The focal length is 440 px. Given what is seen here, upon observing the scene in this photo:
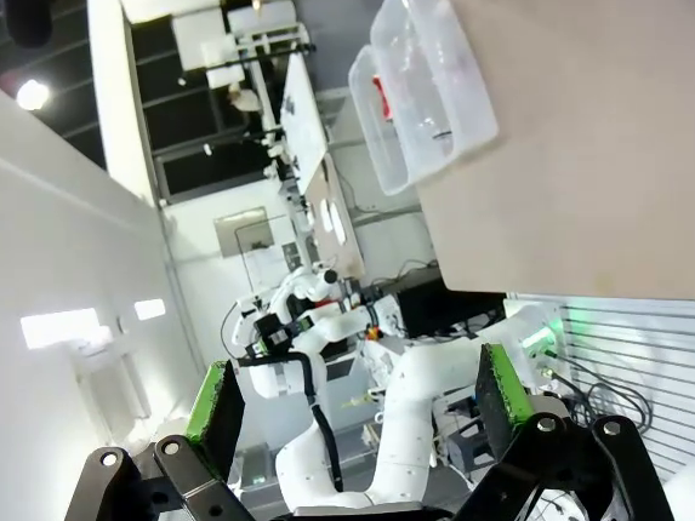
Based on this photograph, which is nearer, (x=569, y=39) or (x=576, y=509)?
(x=569, y=39)

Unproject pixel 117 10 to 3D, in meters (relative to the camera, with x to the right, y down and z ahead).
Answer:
(-2.592, -2.818, 3.909)

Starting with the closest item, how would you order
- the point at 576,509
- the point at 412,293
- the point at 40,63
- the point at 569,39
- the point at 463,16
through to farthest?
the point at 569,39
the point at 463,16
the point at 576,509
the point at 412,293
the point at 40,63

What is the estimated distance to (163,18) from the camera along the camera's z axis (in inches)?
173.12

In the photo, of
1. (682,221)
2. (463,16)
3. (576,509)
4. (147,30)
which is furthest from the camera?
(147,30)

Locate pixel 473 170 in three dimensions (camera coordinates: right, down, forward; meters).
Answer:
(0.249, -0.178, 0.833)

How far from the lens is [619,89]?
0.433 metres

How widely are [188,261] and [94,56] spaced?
2658 millimetres

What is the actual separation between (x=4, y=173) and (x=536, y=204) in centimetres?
281.5

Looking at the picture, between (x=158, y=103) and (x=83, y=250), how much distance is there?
241.8 centimetres

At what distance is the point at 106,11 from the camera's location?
12.723ft

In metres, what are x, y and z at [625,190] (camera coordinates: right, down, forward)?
(0.354, -0.088, 0.479)

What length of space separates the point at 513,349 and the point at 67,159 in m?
3.433

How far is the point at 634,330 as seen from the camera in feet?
2.224

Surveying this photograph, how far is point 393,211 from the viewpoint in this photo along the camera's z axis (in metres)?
3.142

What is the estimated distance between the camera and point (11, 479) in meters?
1.435

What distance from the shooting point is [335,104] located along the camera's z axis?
3115 mm

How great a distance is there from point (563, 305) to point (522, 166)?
36.7 cm

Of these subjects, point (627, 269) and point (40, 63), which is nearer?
point (627, 269)

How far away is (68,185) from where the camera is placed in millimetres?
2895

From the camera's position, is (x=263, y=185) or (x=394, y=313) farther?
(x=263, y=185)

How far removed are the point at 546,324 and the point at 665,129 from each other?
2.122 ft

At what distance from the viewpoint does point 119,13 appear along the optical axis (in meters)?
3.929
